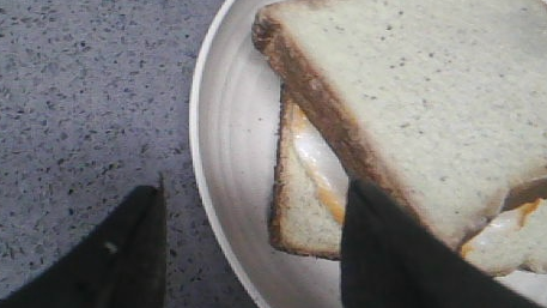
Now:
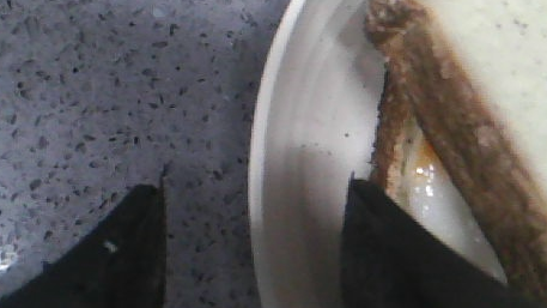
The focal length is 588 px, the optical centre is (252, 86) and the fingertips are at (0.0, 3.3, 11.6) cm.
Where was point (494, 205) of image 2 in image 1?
[328, 124]
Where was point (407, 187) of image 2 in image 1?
[292, 137]
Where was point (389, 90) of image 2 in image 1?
[282, 87]
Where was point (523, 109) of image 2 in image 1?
[338, 70]
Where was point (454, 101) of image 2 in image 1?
[299, 69]
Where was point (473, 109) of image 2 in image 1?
[307, 71]
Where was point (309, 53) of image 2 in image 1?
[228, 68]
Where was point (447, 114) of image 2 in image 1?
[297, 78]
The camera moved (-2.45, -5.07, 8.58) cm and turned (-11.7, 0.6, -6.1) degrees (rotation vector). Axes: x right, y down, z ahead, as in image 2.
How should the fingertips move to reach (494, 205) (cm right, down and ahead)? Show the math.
Same point in image 1: (328, 124)
Lens distortion: small
Corrected for the turn = (328, 124) rotated by (11.7, -0.6, 6.1) degrees = (324, 11)
Parallax in y = 11 − 205 = -194 px
Pixels from centre = 11 − 86 = -75 px
Depth = (focal length × move down − pixels from centre × move ahead) ÷ parallax = (588 × (-5.07) − (-75) × 8.58) ÷ (-194) = (-2981.16 − (-643.5)) ÷ (-194) = -2337.66 ÷ (-194) = 12.0 cm
Right of the camera = (x − centre x) × depth ÷ focal length = (494 − 252) × 12.0 ÷ 588 = 4.9 cm
Down from the camera = (y − centre y) × depth ÷ focal length = (205 − 86) × 12.0 ÷ 588 = 2.4 cm
Offset = (right, down, depth) − fingertips = (4.9, 2.4, 12.0) − (0.0, 3.3, 11.6) = (4.9, -0.9, 0.4) cm
Between the fingers? maybe
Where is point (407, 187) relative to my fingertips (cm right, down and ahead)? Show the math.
Same point in image 1: (292, 137)
Lens distortion: small
Corrected for the turn = (292, 137) rotated by (11.7, -0.6, 6.1) degrees = (287, 20)
Parallax in y = 20 − 187 = -167 px
Pixels from centre = 20 − 86 = -66 px
Depth = (focal length × move down − pixels from centre × move ahead) ÷ parallax = (588 × (-5.07) − (-66) × 8.58) ÷ (-167) = (-2981.16 − (-566.28)) ÷ (-167) = -2414.88 ÷ (-167) = 14.5 cm
Right of the camera = (x − centre x) × depth ÷ focal length = (407 − 252) × 14.5 ÷ 588 = 3.8 cm
Down from the camera = (y − centre y) × depth ÷ focal length = (187 − 86) × 14.5 ÷ 588 = 2.5 cm
Offset = (right, down, depth) − fingertips = (3.8, 2.5, 14.5) − (0.0, 3.3, 11.6) = (3.8, -0.8, 2.9) cm
Between the fingers? no
